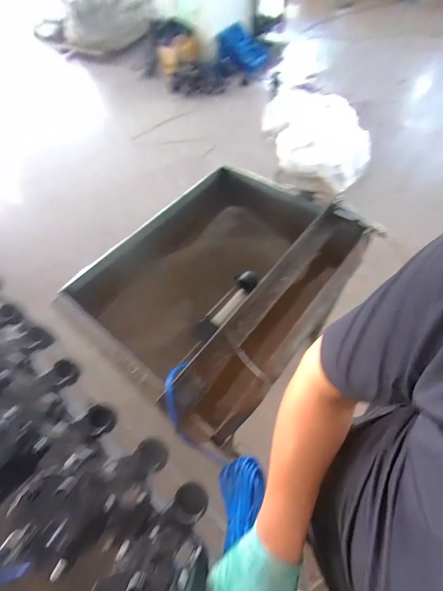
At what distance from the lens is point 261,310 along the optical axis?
682 mm

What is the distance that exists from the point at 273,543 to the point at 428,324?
353 mm

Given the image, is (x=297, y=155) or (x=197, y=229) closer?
(x=197, y=229)

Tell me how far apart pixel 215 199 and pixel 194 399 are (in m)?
0.750

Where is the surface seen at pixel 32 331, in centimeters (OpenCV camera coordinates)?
(-43.2, 8.3, 64.9)

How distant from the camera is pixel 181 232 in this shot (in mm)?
1076

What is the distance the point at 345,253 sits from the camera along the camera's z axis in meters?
0.908

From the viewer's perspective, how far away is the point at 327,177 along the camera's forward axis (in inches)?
79.53

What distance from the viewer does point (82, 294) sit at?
0.790 m

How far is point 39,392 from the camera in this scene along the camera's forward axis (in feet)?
1.758

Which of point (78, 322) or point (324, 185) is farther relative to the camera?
point (324, 185)

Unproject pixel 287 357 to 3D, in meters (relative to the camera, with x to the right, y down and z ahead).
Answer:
(0.146, 0.135, 0.624)

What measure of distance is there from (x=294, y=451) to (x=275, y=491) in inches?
2.61

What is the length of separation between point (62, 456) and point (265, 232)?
78.6cm

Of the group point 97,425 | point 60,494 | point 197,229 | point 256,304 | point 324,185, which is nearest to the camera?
point 60,494

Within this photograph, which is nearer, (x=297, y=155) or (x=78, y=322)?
(x=78, y=322)

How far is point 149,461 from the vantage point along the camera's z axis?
0.512m

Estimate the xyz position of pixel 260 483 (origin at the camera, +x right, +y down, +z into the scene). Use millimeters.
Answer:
(75, 363, 548)

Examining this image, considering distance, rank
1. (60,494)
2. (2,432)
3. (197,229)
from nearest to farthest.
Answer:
(60,494), (2,432), (197,229)

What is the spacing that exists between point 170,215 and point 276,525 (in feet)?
2.939

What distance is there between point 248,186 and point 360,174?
1446 mm

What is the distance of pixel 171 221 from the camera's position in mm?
1022

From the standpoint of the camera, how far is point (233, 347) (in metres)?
0.639
